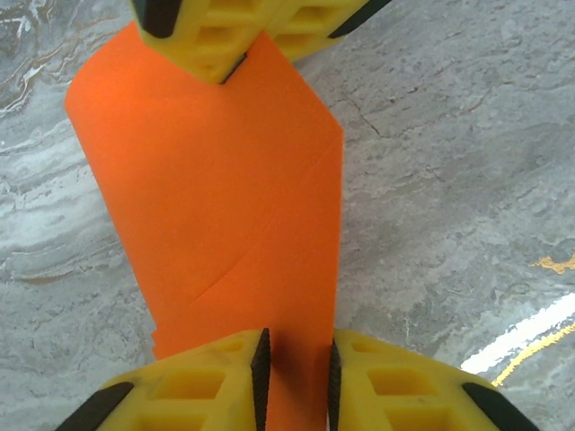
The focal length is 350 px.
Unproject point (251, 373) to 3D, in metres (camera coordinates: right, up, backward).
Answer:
(-0.008, -0.030, -0.066)

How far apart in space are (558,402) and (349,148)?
0.328ft

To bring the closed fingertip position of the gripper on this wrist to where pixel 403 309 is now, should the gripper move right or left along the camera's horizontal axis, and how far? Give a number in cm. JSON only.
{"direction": "right", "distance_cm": 3.5}

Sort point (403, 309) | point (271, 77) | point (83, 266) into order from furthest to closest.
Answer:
point (83, 266) > point (403, 309) > point (271, 77)

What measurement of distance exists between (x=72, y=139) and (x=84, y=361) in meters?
0.087

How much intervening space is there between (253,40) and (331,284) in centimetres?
6.1

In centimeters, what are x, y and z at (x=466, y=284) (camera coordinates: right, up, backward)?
(5.5, -2.2, -11.1)

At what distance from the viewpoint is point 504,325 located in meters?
0.108

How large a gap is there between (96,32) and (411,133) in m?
0.133

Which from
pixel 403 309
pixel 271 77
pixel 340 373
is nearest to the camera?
pixel 340 373

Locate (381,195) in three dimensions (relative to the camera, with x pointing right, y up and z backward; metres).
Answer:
(0.030, 0.007, -0.118)

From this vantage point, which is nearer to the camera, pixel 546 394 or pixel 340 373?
pixel 340 373

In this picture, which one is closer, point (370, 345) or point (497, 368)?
point (370, 345)

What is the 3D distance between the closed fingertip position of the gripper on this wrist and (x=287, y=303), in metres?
0.012

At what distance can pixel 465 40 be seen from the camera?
0.119m

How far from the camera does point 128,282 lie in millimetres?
131

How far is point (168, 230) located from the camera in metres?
0.124

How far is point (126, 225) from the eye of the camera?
131mm

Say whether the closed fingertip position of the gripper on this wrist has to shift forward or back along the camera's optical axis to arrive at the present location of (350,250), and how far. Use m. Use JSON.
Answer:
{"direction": "forward", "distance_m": 0.025}

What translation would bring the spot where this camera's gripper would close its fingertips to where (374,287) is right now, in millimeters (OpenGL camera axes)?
(26, 11, -23)

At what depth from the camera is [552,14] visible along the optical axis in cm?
11.5

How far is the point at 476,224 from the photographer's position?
11.2 cm

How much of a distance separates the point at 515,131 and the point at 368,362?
0.091m

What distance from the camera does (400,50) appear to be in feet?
0.401

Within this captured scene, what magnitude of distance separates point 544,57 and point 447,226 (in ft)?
0.210

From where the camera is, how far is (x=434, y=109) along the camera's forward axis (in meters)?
0.118
